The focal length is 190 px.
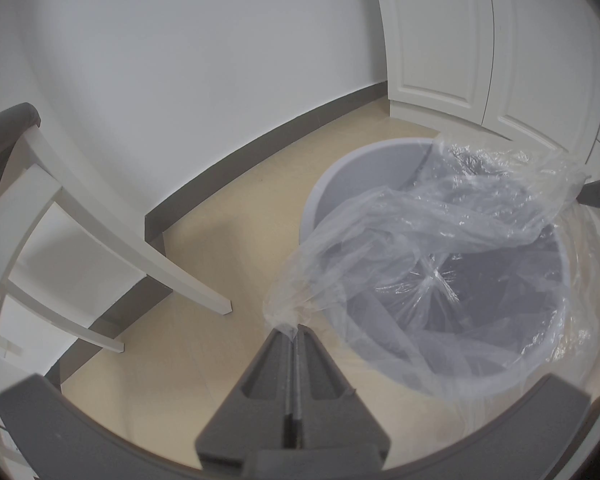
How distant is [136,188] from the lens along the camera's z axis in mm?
452

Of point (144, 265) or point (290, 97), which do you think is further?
point (290, 97)

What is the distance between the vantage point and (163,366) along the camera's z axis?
310 millimetres

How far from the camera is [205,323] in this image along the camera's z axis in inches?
14.15

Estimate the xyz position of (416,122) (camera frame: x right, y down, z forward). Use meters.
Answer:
(0.506, -0.491, 0.635)

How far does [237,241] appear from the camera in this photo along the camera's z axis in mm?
476

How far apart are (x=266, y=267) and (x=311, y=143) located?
543mm

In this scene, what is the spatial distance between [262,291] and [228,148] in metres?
0.505

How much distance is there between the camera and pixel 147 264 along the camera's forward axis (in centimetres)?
19.8

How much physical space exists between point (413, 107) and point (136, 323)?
1.227 meters

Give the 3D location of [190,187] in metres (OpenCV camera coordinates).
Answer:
(-0.378, -0.179, 0.570)

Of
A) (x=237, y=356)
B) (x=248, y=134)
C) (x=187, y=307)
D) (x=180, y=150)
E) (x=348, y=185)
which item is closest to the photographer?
(x=348, y=185)

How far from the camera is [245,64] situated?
435 mm

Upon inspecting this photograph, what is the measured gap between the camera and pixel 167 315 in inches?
15.15

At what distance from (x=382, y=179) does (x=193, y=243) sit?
527 millimetres

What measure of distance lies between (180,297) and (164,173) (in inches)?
15.45

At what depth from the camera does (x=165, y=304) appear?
405 mm

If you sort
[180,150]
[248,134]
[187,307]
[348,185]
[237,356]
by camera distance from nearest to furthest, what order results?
1. [348,185]
2. [237,356]
3. [187,307]
4. [180,150]
5. [248,134]

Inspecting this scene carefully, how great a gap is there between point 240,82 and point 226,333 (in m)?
0.713

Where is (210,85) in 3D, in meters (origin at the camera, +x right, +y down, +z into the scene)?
(-0.267, -0.466, 0.420)

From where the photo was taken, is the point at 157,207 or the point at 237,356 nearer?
the point at 237,356

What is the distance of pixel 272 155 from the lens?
70.6cm
